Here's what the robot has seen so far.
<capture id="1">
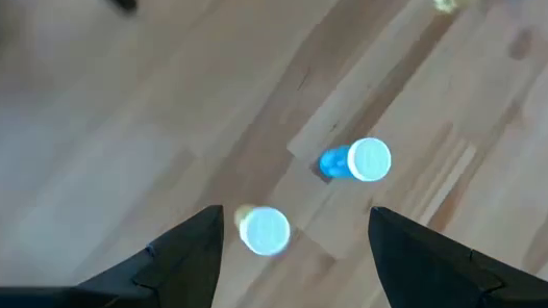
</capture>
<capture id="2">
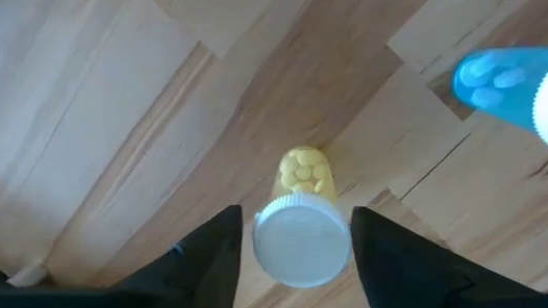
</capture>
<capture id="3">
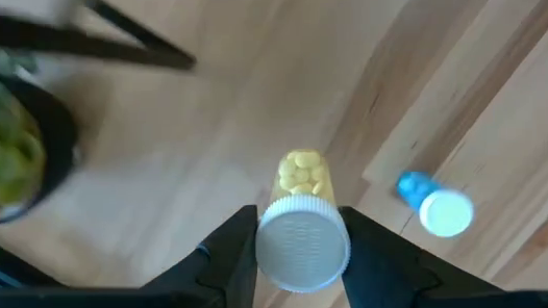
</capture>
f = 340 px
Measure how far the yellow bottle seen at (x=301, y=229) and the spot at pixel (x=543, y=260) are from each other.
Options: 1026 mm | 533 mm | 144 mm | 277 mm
277 mm
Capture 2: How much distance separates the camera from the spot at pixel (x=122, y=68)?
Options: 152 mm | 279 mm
152 mm
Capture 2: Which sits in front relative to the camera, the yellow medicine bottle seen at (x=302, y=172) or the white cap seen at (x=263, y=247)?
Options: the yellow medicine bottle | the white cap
the white cap
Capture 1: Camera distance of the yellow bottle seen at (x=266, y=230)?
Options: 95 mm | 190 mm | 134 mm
190 mm
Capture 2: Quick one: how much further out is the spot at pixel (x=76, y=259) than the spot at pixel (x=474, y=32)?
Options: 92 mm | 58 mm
58 mm
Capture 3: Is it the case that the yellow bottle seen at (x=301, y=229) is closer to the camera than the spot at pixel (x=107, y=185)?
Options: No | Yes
Yes
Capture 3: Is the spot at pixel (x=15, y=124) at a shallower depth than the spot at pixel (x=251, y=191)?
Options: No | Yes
Yes
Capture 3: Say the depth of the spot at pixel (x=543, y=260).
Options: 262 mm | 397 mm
262 mm
